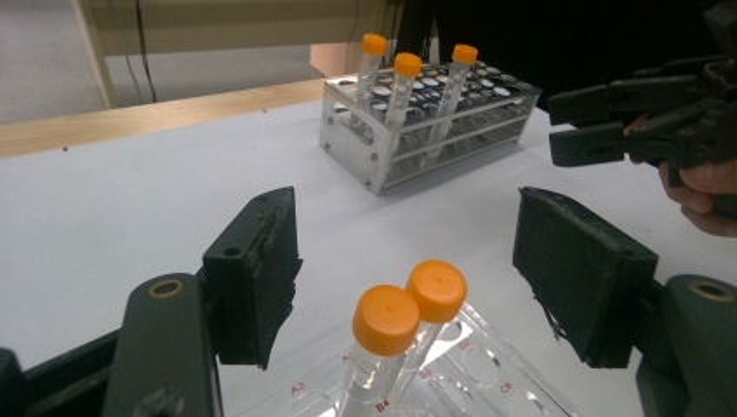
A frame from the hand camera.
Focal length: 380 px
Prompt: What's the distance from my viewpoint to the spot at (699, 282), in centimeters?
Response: 6.5 cm

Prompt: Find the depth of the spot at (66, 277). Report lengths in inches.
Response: 9.7 in

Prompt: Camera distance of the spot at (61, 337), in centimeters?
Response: 21.7 cm

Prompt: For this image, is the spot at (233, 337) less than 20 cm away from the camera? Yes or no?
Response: Yes

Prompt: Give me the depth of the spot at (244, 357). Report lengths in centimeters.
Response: 7.7 cm

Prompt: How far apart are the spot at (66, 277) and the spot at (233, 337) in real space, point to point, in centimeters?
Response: 24.3 cm

